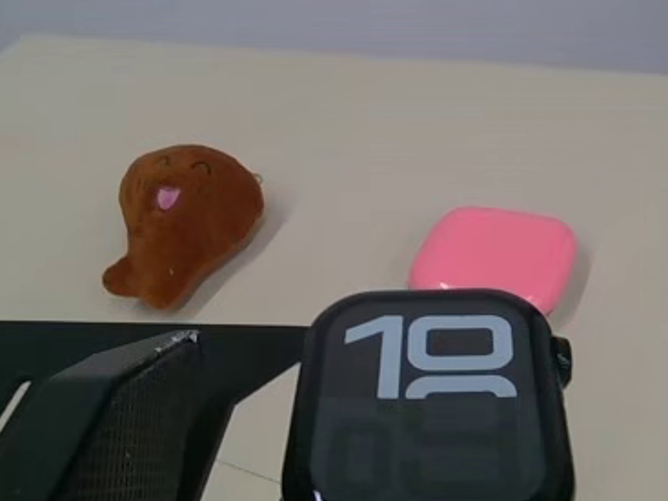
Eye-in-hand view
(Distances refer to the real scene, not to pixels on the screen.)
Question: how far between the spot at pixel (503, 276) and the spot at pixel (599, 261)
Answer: Around 6.1 cm, point to point.

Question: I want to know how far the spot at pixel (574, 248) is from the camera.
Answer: Roughly 36.6 cm.

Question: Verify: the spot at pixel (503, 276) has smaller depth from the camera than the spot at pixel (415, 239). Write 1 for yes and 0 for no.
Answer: 1

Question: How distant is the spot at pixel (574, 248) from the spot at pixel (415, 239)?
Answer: roughly 9.2 cm

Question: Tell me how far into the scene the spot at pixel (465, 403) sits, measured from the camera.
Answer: It's 8.9 cm away.

